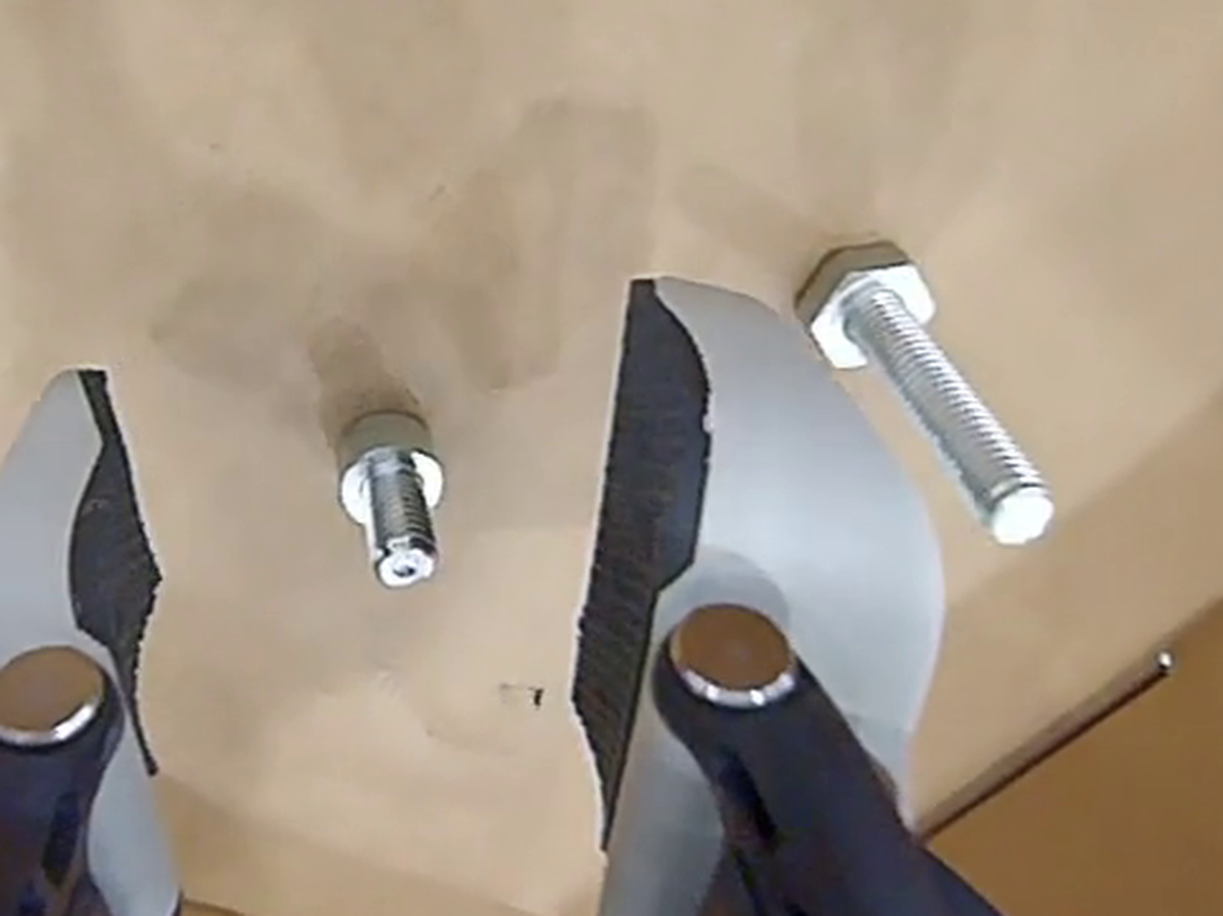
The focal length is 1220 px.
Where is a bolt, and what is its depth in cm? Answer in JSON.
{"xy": [389, 496], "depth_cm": 14.0}
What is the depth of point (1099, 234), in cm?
14.5
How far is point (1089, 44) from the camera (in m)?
0.130
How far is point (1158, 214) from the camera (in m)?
0.144
